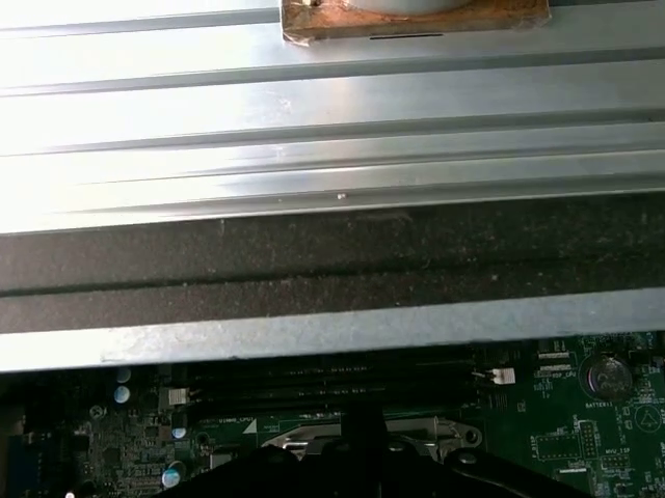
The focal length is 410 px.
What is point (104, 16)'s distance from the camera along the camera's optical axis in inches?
9.91

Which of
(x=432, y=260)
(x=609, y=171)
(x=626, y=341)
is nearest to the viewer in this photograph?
(x=432, y=260)

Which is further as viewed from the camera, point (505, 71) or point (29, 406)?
point (505, 71)

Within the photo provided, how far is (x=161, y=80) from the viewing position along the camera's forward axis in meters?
0.24

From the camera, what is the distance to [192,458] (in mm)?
191

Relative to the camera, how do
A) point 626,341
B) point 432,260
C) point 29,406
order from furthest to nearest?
point 626,341, point 29,406, point 432,260

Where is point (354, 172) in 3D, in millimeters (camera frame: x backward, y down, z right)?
(-235, -47, 13)

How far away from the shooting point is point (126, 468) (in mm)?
191

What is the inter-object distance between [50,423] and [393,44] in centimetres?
27.4

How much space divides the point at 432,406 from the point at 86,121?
0.816 feet

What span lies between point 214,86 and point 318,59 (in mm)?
64

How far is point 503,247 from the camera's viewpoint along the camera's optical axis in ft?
0.17

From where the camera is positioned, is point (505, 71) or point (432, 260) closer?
point (432, 260)

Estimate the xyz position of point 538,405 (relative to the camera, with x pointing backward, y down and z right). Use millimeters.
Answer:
(-194, 72, 99)

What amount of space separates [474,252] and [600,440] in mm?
196

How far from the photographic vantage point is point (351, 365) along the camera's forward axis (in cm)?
19.6

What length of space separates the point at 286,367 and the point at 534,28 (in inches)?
9.58

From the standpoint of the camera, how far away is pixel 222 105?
241 millimetres

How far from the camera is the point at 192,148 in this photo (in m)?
0.24

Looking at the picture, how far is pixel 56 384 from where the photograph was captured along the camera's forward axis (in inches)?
7.76

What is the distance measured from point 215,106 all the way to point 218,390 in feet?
0.52

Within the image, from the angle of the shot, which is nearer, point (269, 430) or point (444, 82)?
point (269, 430)

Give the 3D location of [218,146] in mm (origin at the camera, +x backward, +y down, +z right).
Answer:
(-238, -63, -65)
